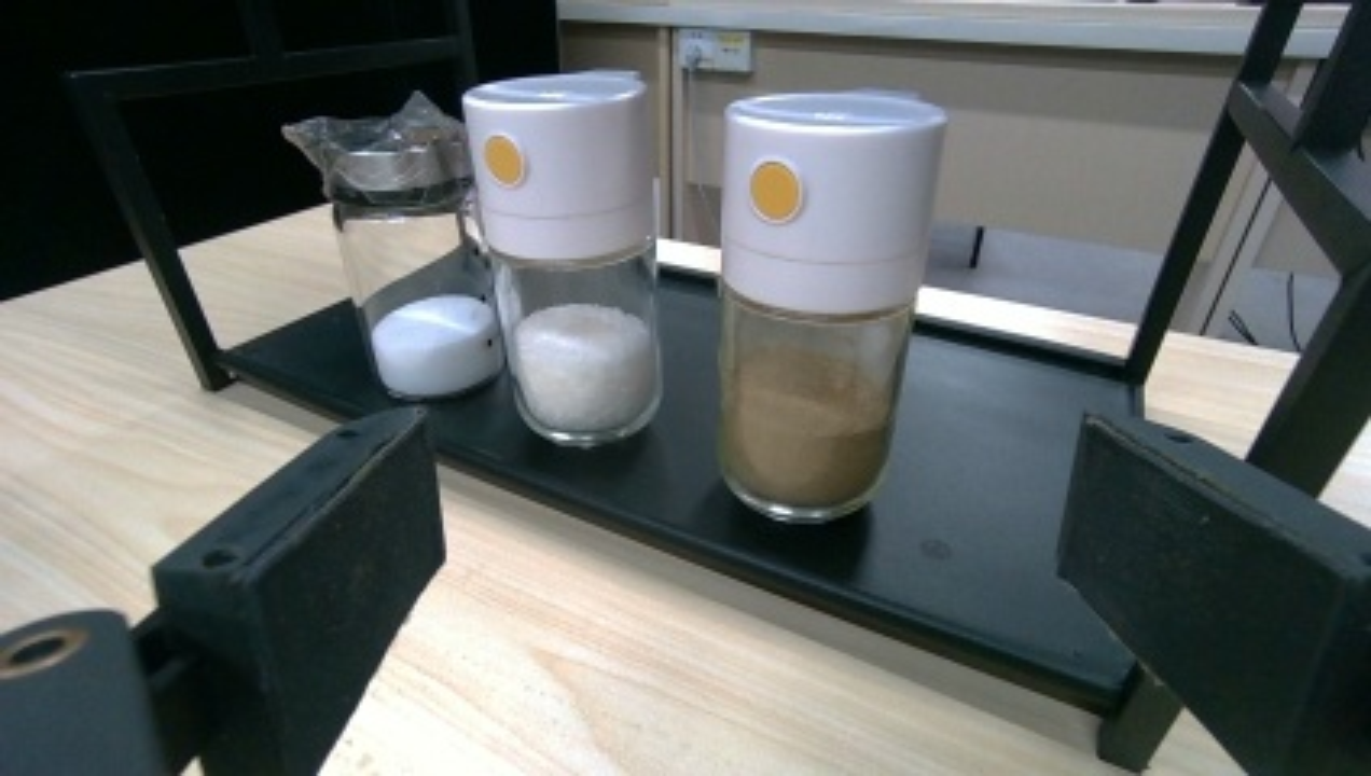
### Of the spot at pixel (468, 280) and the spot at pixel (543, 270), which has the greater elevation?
The spot at pixel (543, 270).

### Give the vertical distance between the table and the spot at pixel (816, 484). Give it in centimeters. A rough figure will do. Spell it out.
Three centimetres.

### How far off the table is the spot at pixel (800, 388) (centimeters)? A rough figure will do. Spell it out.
Seven centimetres.

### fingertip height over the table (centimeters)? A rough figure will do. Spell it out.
Eleven centimetres.

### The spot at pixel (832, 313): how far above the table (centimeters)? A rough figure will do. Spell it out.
Nine centimetres.

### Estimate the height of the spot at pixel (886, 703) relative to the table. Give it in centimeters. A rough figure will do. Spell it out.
Zero centimetres.

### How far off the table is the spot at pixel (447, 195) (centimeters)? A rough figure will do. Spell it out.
Ten centimetres.

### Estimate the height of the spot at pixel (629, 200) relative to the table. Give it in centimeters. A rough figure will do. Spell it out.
Eleven centimetres.

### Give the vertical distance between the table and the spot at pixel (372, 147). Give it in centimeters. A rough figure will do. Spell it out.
Twelve centimetres.

